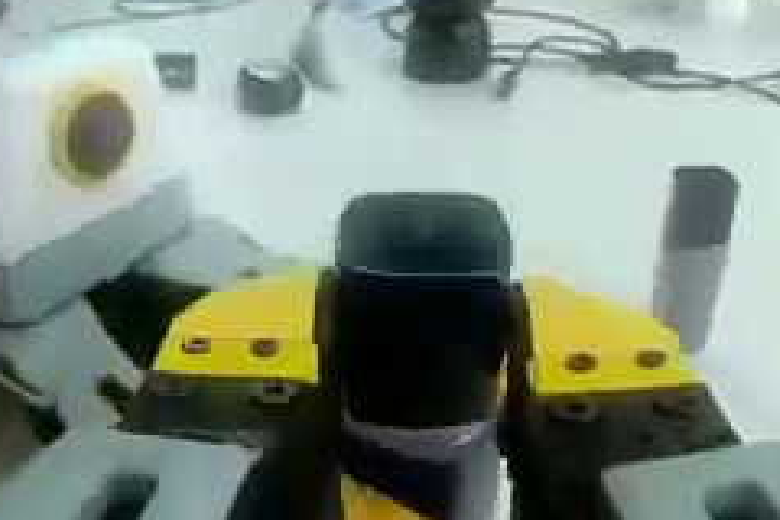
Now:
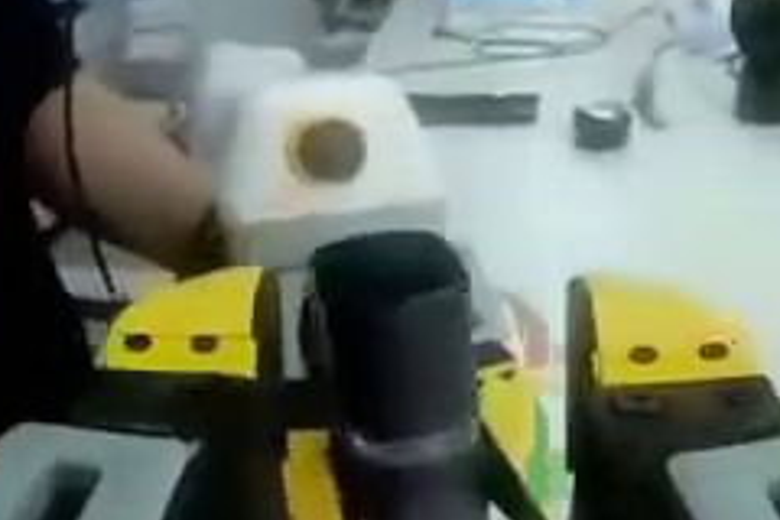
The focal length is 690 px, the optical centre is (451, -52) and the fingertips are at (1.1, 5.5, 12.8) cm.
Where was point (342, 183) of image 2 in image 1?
[109, 172]
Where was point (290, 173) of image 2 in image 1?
[54, 164]
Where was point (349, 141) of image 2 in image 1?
[118, 119]
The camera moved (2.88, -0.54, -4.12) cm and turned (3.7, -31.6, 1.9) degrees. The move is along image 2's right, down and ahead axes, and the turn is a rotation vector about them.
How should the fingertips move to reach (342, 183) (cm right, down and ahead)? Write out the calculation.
Same point in image 1: (109, 172)
Lens distortion: too large to triangulate
Depth ≈ 19.1 cm
Right of the camera ≈ -3.2 cm
Down from the camera ≈ 6.9 cm
From the fingertips = (right, down, depth) - fingertips = (-3.2, 6.9, 19.1) - (1.1, 5.5, 12.8) = (-4.3, 1.4, 6.3) cm
Would closing now pinch that exact spot? no
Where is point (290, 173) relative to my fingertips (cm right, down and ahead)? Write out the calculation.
Same point in image 1: (54, 164)
Lens distortion: too large to triangulate
Depth ≈ 18.5 cm
Right of the camera ≈ -4.6 cm
Down from the camera ≈ 6.4 cm
From the fingertips = (right, down, depth) - fingertips = (-4.6, 6.4, 18.5) - (1.1, 5.5, 12.8) = (-5.7, 0.9, 5.7) cm
Would closing now pinch that exact spot? no
